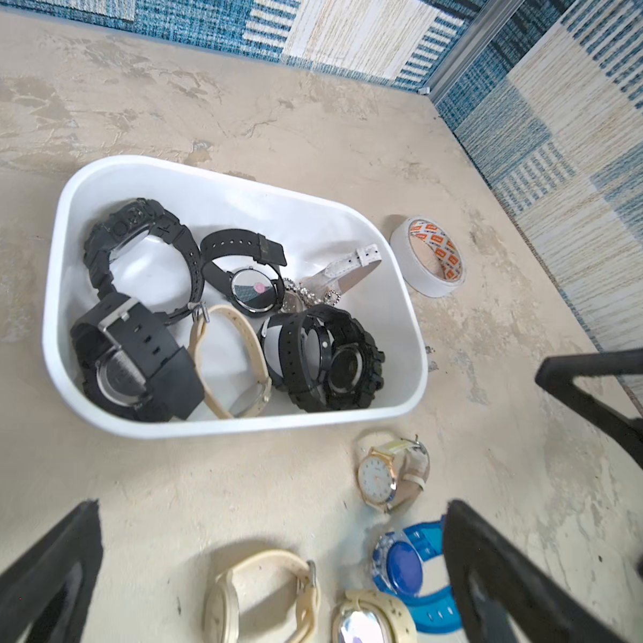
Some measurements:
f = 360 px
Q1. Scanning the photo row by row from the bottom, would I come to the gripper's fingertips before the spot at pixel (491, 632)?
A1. No.

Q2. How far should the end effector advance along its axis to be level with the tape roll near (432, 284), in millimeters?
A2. Something like 294 mm.

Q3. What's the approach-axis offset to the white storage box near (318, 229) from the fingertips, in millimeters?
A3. Approximately 243 mm.

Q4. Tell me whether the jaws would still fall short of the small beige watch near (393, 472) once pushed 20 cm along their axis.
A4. no

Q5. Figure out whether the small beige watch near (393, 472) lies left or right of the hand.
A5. Right, I think.

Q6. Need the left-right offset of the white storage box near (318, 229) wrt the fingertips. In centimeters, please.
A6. Estimate: 3.7 cm right.

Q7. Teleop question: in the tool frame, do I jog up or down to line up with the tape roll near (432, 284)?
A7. In the gripper frame, pointing straight at the tape roll near (432, 284) requires the gripper to move down.

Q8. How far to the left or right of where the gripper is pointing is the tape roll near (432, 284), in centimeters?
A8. 17.0 cm right, more or less.

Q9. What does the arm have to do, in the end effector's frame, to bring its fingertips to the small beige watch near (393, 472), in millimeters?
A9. Move 82 mm right, 116 mm down and 112 mm forward.

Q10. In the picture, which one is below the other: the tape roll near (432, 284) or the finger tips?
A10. In the picture, the finger tips are below the tape roll near (432, 284).

